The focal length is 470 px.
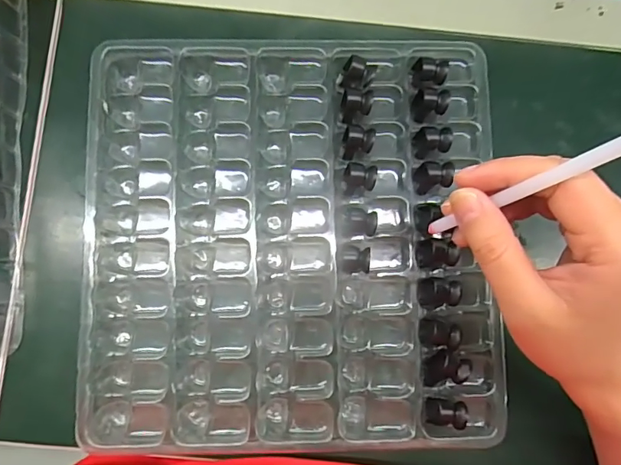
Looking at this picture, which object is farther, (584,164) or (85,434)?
(85,434)

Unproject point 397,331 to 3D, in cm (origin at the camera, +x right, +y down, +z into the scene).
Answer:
(5.5, 6.4, 29.8)

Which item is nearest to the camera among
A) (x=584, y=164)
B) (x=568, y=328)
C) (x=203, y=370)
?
(x=584, y=164)

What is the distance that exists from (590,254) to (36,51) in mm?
356

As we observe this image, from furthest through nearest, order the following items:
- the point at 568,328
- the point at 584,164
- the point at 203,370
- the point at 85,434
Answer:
the point at 203,370 → the point at 85,434 → the point at 568,328 → the point at 584,164

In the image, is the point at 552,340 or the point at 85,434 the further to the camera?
the point at 85,434

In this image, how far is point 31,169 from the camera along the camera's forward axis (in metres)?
0.312

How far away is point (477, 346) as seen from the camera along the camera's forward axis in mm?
290

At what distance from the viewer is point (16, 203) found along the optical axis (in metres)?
0.310

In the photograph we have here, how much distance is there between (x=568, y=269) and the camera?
0.645 feet

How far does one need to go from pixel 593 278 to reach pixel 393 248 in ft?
0.409

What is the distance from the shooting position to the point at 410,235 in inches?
11.42

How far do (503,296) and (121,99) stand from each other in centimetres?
26.6

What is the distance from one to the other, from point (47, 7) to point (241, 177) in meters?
0.188

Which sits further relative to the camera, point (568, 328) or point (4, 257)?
point (4, 257)

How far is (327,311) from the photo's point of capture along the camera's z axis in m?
0.283

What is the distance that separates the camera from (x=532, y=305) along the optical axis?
0.200m

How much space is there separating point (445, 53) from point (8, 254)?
31.6 centimetres

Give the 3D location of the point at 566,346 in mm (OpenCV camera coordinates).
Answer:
(110, 49, 200)

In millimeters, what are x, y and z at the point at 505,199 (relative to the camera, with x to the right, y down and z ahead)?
(85, -14, 204)

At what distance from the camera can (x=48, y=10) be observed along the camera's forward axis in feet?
1.070

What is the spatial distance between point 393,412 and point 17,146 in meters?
0.303

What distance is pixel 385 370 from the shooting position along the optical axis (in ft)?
0.963
